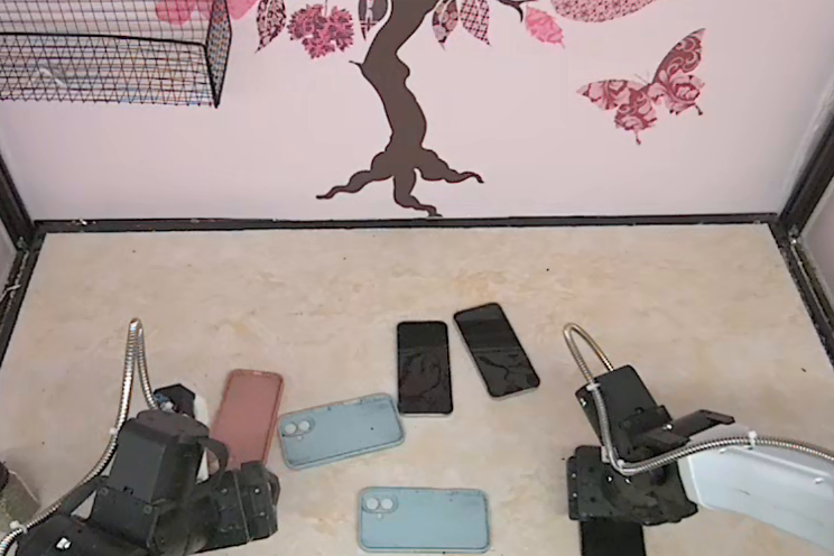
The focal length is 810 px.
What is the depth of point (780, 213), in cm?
128.1
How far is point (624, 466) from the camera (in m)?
0.70
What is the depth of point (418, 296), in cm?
115.2
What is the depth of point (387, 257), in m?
1.20
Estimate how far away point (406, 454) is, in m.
0.99
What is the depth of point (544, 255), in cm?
120.5
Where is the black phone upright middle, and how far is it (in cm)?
(422, 348), 109.2 cm
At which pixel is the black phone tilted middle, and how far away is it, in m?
(492, 342), 1.083 m
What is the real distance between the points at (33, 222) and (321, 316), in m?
0.49
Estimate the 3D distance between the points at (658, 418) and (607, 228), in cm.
53.3
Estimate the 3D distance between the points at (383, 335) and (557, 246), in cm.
31.1
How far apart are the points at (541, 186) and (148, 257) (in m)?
0.60
